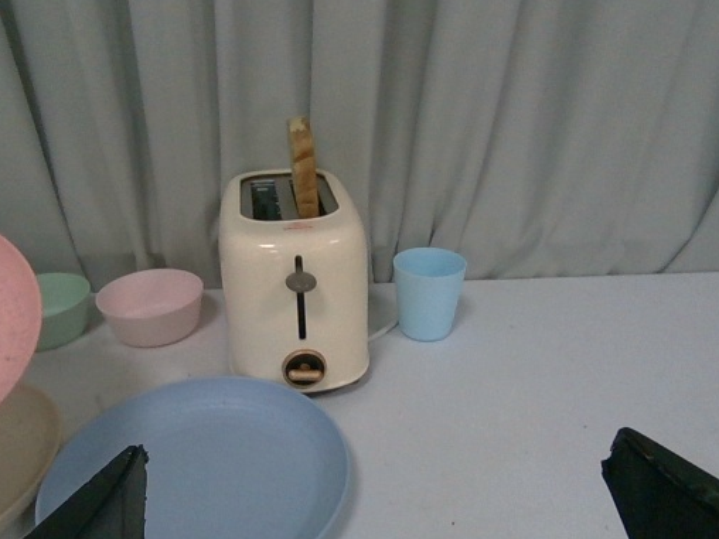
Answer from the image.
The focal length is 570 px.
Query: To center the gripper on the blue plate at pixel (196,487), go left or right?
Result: left
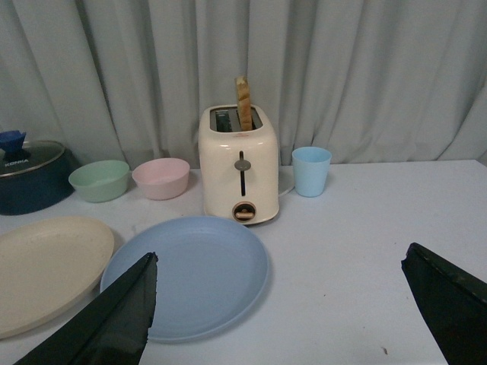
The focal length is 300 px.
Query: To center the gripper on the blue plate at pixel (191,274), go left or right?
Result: left
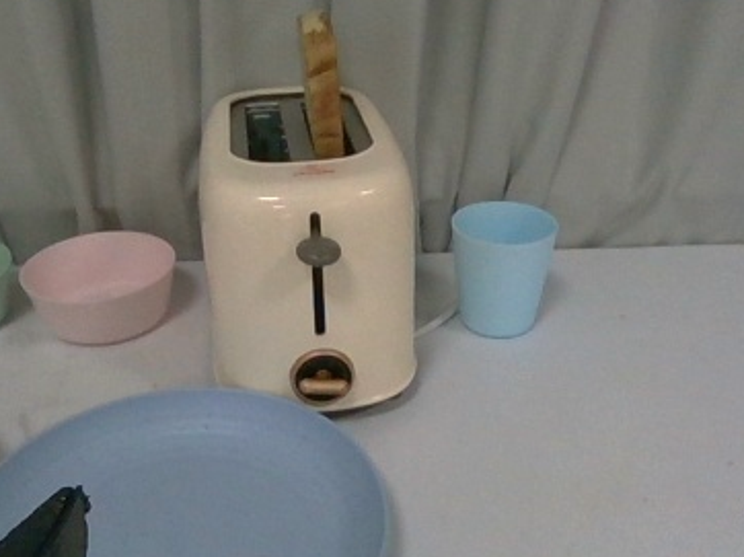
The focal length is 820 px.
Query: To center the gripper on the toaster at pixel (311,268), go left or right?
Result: left
